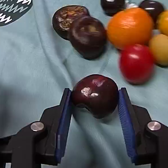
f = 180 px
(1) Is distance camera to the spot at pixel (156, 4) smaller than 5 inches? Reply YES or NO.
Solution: NO
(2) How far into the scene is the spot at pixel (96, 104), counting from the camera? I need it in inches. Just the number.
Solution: 4.4
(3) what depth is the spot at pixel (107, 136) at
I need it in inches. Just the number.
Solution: 5.2
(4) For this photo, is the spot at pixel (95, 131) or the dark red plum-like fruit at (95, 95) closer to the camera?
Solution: dark red plum-like fruit at (95, 95)
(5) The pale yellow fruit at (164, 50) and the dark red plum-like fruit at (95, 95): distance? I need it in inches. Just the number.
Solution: 2.7
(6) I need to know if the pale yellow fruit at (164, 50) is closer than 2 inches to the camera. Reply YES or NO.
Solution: NO
